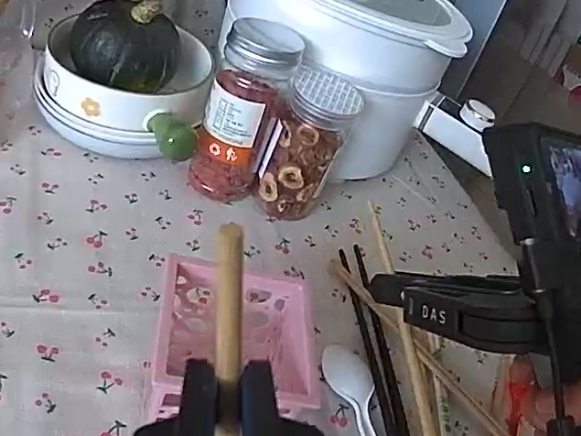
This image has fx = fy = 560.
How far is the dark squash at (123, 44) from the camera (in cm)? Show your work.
True size ≈ 9.5 cm
Edges: (68, 40), (180, 50)
Apparent size = √((180 - 68)² + (50 - 40)²) = 112 px
Distance = focal length · true size / apparent size = 560 · 9.5 / 112 = 47.5 cm
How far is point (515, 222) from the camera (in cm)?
22.1
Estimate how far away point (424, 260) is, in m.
0.50
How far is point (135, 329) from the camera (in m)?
0.36
